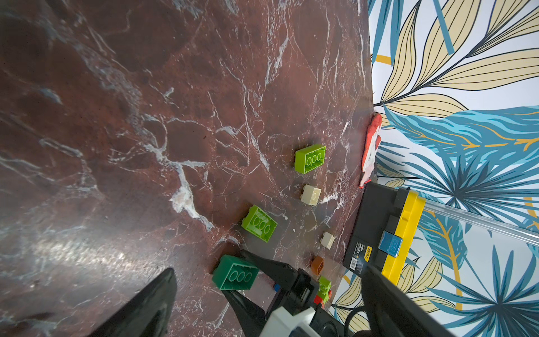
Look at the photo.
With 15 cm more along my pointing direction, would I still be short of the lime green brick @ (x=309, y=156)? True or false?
true

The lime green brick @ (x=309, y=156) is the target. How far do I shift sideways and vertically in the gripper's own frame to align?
6.8 cm to the right, 3.8 cm down

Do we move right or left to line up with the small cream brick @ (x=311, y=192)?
right

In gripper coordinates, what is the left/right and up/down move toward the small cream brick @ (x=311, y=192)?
7.8 cm to the right, 10.7 cm down

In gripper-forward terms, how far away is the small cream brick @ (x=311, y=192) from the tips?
about 22.9 cm

